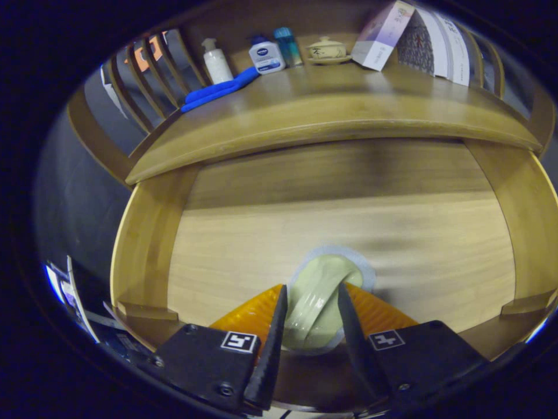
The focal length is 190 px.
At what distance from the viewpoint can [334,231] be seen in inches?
7.67

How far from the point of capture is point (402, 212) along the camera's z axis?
7.03 inches

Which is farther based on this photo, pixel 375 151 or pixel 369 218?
pixel 375 151

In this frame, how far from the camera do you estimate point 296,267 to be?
7.40 inches

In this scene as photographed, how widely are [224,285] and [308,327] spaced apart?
126mm

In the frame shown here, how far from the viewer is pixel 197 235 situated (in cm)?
25.5

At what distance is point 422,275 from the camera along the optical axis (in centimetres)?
13.7

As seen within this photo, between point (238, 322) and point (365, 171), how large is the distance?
23.4 centimetres

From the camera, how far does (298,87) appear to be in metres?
0.18

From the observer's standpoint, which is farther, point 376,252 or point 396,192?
point 396,192

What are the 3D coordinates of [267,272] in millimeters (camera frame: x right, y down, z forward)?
(-15, 79, 195)

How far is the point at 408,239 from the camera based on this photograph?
162mm

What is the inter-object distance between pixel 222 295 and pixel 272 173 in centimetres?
20.2

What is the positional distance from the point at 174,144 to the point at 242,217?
0.14m

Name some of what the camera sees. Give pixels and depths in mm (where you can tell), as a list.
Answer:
- lidded ceramic bowl (327, 49)
- wooden drawer (343, 233): 191 mm
- white pump bottle (215, 61)
- countertop (332, 110): 122 mm
- tilted box (381, 35)
- blue cloth (218, 90): 258 mm

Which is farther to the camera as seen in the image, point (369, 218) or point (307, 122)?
point (369, 218)

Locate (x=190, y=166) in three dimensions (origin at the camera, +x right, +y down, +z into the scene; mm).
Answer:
(-168, -91, 314)

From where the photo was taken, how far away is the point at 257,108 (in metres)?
0.17
